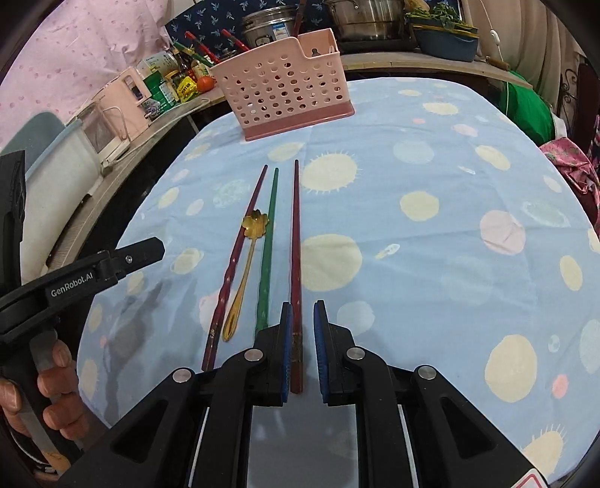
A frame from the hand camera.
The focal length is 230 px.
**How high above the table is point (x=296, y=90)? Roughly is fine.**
59 mm

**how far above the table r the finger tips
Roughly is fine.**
24 mm

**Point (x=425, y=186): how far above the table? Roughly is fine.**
0 mm

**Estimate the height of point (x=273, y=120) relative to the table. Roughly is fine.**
20 mm

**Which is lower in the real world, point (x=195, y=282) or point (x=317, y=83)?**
point (x=195, y=282)

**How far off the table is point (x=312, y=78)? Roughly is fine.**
71 mm

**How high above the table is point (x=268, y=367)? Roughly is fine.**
67 mm

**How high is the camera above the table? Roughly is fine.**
145 mm

